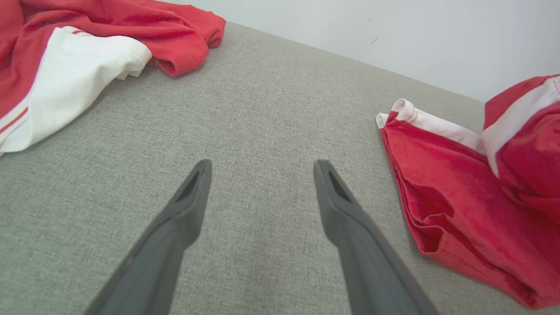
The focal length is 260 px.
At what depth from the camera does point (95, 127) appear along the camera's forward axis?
16.9 centimetres

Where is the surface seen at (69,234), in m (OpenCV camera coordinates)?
(-0.114, 0.042, 0.130)

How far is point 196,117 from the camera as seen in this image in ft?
0.659

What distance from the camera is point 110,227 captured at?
13.8 centimetres

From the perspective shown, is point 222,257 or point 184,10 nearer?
point 222,257

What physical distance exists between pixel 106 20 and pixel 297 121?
204mm

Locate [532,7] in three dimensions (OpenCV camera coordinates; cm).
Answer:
(50.5, -29.8, 50.8)

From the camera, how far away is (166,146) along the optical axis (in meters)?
0.176

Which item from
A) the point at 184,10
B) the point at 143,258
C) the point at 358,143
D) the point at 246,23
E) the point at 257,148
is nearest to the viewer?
the point at 143,258

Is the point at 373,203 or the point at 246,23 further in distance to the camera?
the point at 246,23

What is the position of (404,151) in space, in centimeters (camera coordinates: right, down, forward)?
(10.6, -0.5, 23.0)

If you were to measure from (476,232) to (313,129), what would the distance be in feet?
0.461

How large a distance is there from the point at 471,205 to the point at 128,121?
272 mm

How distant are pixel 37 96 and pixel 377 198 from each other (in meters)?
0.244

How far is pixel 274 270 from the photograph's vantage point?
0.152 m

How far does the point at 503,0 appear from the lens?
0.502m

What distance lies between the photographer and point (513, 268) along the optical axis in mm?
186

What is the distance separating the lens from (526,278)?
18.5cm

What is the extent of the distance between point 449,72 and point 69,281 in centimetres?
74.1

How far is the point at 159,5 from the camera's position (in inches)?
10.40

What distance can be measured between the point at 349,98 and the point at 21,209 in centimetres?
28.5

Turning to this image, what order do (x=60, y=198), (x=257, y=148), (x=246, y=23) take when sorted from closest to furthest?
(x=60, y=198) → (x=257, y=148) → (x=246, y=23)

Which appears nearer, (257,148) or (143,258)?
(143,258)
